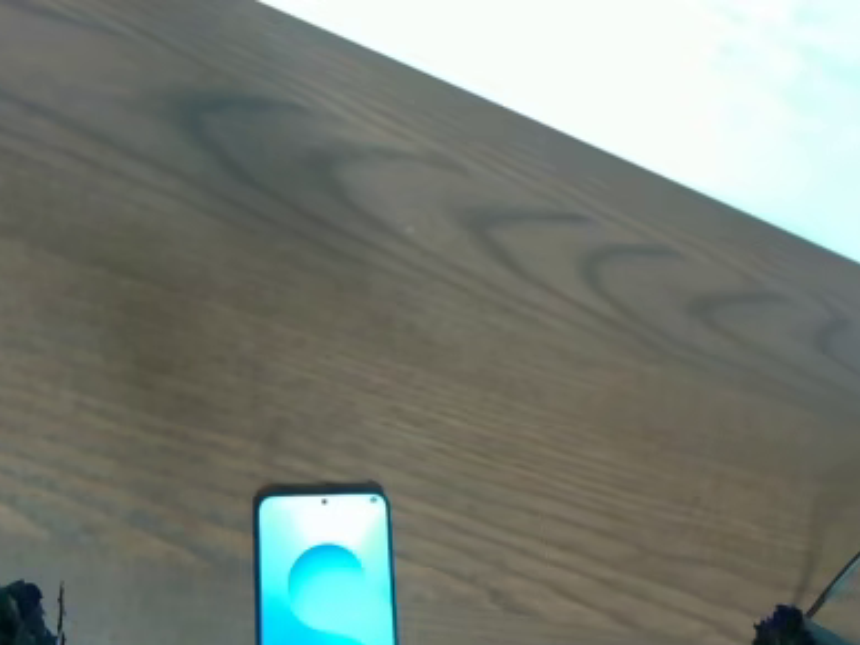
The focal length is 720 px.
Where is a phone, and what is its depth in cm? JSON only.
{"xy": [324, 588], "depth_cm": 38.0}
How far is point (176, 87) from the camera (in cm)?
42.2
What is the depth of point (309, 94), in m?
0.456
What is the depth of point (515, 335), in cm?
47.5
